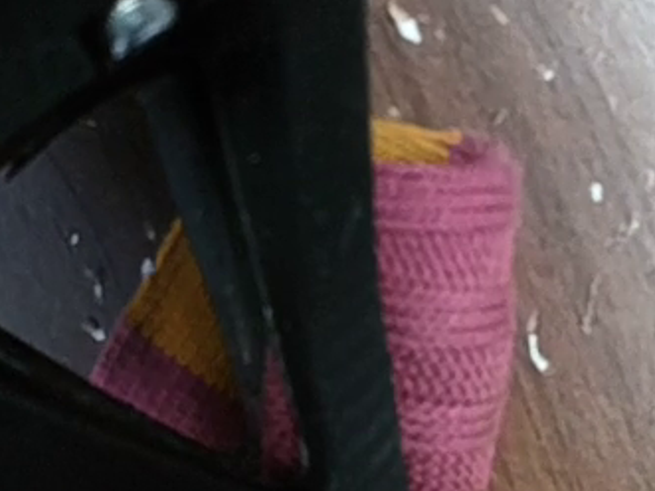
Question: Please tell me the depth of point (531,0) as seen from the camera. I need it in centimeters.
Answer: 8.6 centimeters

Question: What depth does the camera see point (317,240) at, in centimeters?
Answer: 5.8 centimeters

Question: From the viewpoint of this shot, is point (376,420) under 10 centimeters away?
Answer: yep

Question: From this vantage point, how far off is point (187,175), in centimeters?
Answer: 7.7 centimeters

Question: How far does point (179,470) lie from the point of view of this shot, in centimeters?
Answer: 5.4 centimeters

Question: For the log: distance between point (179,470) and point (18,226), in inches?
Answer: 3.0 inches

